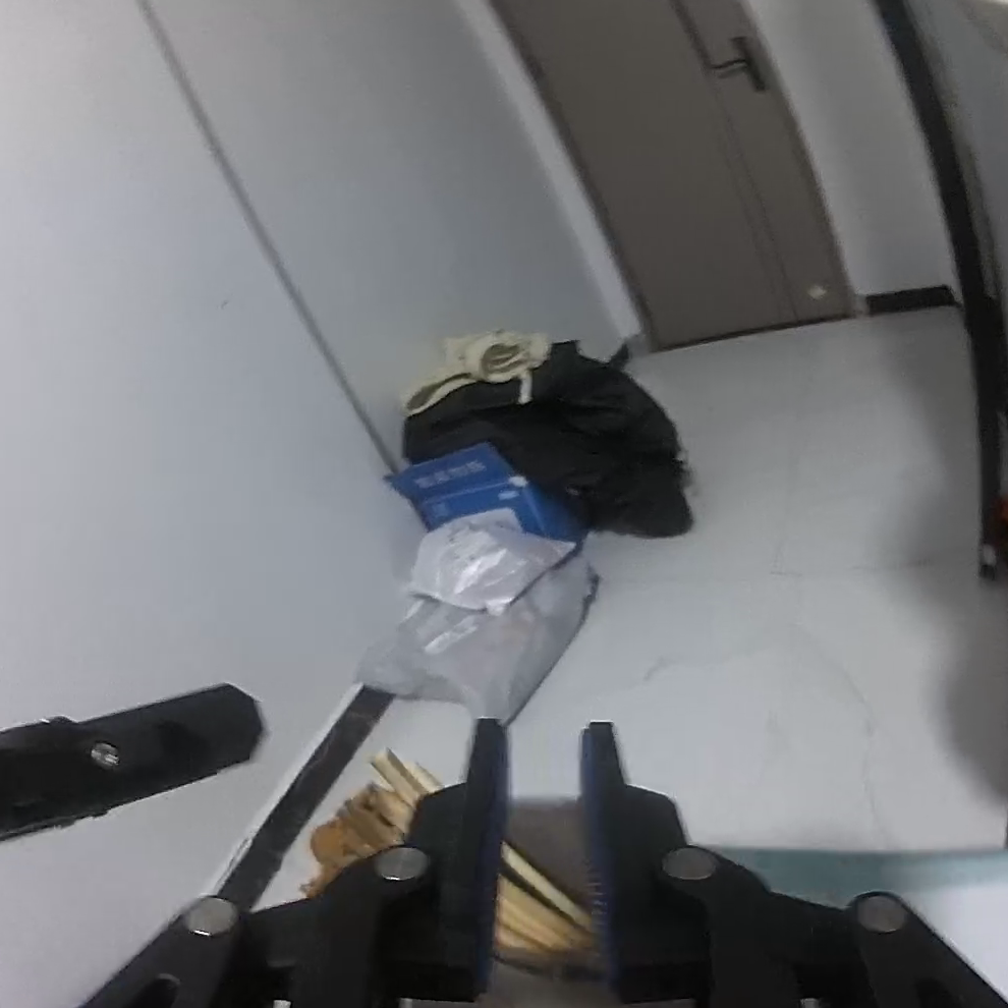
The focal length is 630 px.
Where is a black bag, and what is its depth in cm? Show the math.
Position in the image: (591, 439)
Endpoints: (543, 487), (589, 358)
Size in the image = sqrt((589 - 543)**2 + (487 - 358)**2) = 137 px
Real size ~ 28.0 cm
Depth = focal length * real size / size in the image = 630 * 28.0 / 137 = 128.8 cm
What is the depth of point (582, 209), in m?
2.093
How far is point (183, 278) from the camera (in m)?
0.909
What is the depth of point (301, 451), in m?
1.148
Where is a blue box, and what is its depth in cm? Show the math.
Position in the image: (472, 481)
Endpoints: (388, 479), (549, 494)
Size in the image = sqrt((549 - 388)**2 + (494 - 479)**2) = 162 px
Real size ~ 34.6 cm
Depth = focal length * real size / size in the image = 630 * 34.6 / 162 = 134.6 cm
